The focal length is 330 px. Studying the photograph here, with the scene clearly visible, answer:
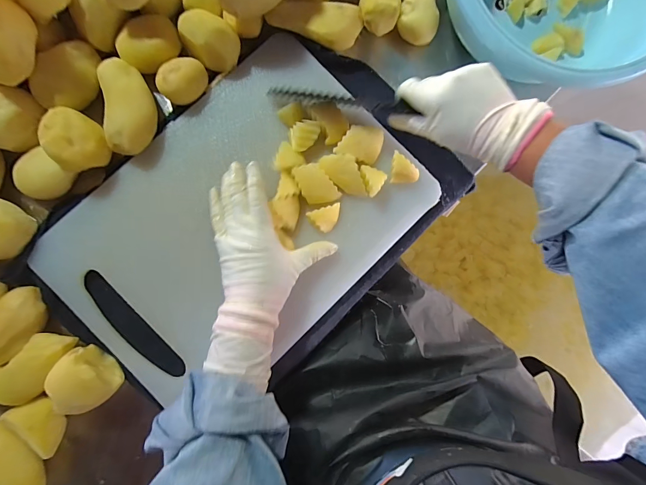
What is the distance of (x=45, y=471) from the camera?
0.353 meters

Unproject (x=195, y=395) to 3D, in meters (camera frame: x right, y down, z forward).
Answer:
(-0.109, 0.131, 0.287)

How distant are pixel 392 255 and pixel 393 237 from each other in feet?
0.077

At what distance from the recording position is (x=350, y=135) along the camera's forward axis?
1.196 ft

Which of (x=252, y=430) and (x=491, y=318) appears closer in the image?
(x=252, y=430)

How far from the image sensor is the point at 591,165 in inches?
10.22

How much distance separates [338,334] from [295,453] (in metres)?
0.131

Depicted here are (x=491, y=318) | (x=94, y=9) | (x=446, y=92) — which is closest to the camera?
(x=446, y=92)

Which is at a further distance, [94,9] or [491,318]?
[491,318]

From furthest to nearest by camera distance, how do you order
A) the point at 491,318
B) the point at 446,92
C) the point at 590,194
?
the point at 491,318 > the point at 446,92 > the point at 590,194

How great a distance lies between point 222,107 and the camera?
1.260 ft

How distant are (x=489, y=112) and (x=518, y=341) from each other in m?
0.824

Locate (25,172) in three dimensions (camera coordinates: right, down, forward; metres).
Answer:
(-0.305, -0.073, 0.343)

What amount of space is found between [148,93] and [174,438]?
0.344m

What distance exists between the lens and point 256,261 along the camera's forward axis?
32.4 cm

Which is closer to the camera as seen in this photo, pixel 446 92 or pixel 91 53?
pixel 446 92

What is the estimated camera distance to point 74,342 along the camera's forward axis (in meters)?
0.363

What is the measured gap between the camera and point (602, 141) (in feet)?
0.863

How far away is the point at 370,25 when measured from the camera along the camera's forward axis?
0.381m

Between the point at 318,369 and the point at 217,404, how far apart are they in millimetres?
137

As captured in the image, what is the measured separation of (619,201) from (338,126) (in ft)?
0.848

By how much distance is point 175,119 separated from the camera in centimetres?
38.5

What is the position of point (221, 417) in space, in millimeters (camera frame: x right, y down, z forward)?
(-82, 141, 270)
